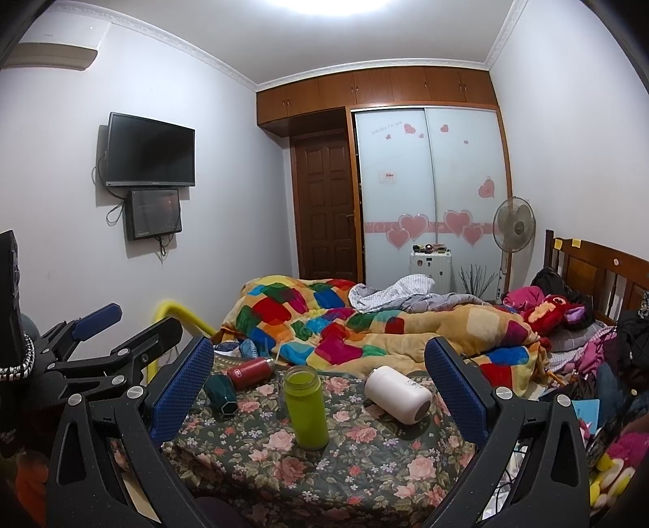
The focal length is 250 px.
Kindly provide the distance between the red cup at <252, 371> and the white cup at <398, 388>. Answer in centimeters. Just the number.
35.9
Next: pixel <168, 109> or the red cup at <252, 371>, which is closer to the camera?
red cup at <252, 371>
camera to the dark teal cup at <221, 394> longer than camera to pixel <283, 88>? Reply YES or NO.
NO
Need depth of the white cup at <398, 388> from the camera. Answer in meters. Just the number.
0.430
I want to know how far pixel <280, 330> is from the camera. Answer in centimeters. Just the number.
98.6
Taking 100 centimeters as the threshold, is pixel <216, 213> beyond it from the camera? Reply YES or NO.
YES
